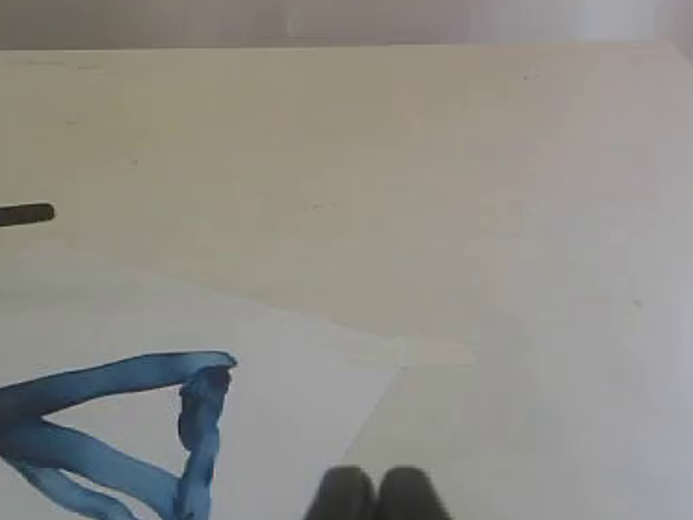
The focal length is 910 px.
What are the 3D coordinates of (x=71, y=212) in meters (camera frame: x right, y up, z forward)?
(-0.153, 0.026, 0.514)

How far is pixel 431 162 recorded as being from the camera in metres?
0.563

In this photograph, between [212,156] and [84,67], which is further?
[84,67]

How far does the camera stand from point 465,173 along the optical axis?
551 mm

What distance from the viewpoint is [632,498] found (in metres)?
0.331

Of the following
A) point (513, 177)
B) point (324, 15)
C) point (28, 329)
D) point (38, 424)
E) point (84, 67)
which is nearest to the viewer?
point (38, 424)

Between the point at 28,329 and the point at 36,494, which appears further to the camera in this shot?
the point at 28,329

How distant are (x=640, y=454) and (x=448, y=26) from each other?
52.2cm

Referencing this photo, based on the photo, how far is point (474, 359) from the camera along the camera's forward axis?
1.315ft

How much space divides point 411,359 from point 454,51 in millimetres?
393

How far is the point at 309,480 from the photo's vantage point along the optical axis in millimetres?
340

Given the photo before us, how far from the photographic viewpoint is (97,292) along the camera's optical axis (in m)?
0.449

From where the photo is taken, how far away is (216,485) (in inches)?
13.35

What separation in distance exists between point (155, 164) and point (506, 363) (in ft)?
0.888

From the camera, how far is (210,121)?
620 mm

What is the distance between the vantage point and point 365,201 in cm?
52.4

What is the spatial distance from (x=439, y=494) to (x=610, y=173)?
284 mm

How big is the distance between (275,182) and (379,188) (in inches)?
2.44

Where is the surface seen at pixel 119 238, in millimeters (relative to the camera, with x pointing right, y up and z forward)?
(-121, 11, 491)

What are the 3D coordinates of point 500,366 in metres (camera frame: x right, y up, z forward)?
(0.067, -0.047, 0.396)

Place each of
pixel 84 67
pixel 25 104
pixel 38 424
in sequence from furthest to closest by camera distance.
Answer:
pixel 84 67, pixel 25 104, pixel 38 424

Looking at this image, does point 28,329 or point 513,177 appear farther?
point 513,177
